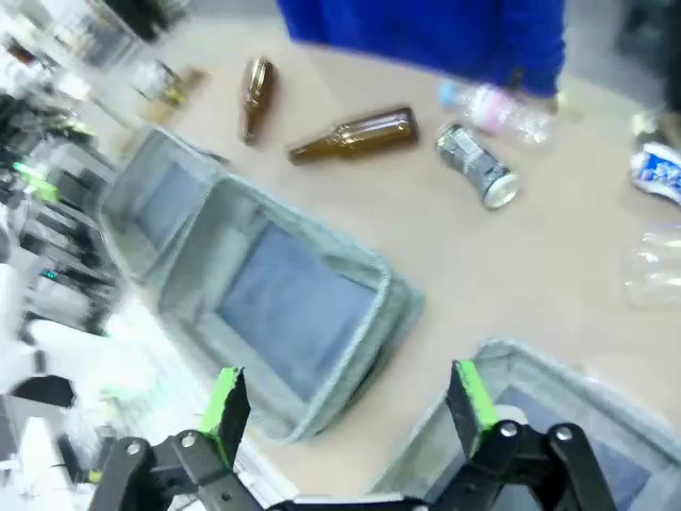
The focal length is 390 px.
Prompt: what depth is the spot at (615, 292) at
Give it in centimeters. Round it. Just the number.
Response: 34

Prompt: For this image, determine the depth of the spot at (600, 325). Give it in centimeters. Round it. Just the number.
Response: 34

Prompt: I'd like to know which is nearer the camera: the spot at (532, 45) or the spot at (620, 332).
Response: spot at (620, 332)

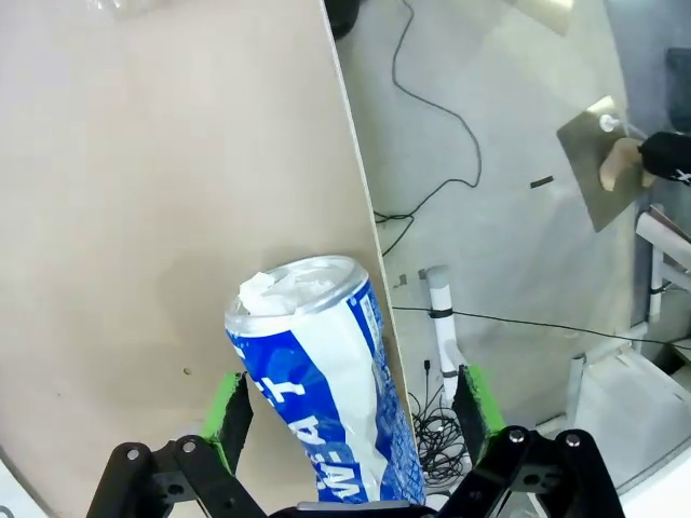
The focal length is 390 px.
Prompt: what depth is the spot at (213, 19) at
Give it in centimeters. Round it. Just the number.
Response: 12

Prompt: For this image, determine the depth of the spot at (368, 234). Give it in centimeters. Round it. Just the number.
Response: 15

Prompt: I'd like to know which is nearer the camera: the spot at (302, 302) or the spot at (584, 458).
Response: spot at (584, 458)

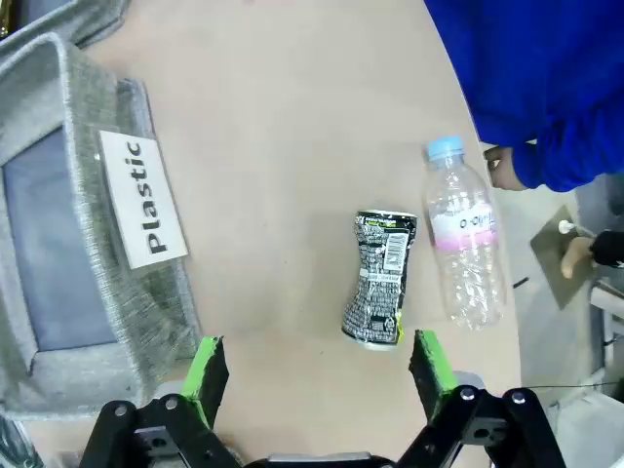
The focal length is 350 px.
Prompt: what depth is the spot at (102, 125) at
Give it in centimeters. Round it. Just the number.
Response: 22

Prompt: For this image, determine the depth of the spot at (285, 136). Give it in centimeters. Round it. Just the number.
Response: 31

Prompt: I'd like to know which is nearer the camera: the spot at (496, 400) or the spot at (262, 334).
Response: spot at (496, 400)

